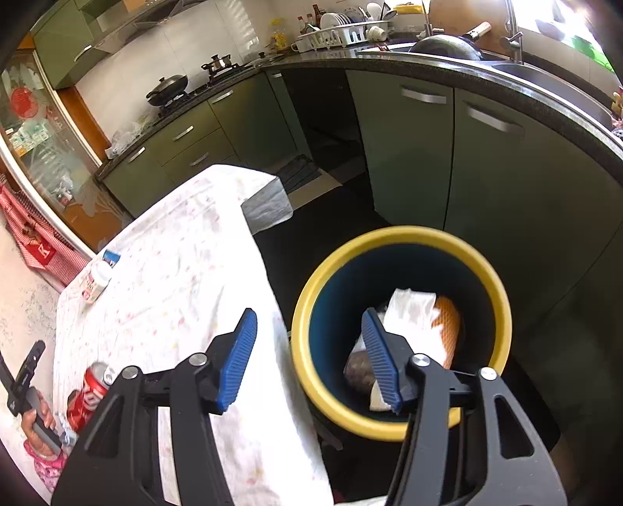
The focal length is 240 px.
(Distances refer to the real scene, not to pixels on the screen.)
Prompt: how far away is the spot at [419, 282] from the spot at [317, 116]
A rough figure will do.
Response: approx. 99cm

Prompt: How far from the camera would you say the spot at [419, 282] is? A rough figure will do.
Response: approx. 31cm

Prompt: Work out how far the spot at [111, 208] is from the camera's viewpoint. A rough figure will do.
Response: approx. 115cm

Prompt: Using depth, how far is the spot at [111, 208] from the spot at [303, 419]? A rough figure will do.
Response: approx. 166cm

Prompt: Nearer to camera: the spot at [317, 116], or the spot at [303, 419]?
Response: the spot at [303, 419]

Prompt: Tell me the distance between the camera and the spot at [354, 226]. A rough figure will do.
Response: approx. 114cm

